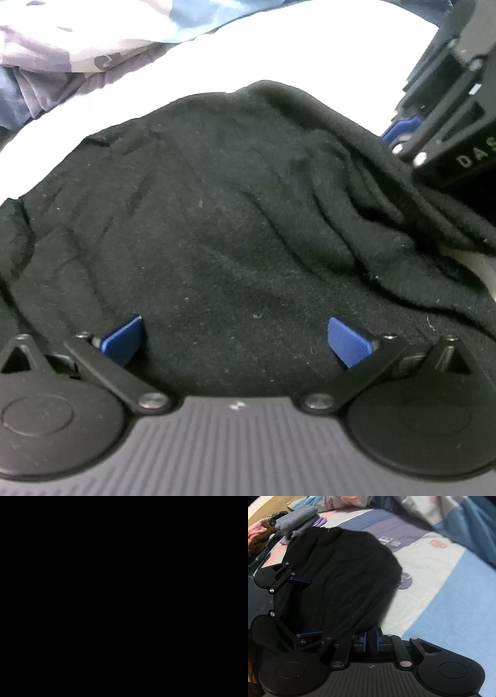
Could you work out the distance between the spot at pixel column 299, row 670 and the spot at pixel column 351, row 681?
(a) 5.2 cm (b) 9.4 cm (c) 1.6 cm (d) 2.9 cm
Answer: (d) 2.9 cm
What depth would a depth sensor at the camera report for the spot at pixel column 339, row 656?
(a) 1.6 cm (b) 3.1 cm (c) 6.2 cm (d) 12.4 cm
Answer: (c) 6.2 cm
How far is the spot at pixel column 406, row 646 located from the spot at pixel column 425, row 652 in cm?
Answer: 2.0 cm
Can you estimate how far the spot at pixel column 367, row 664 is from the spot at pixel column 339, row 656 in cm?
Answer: 1.8 cm
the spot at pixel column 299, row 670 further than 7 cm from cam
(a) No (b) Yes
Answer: (a) No
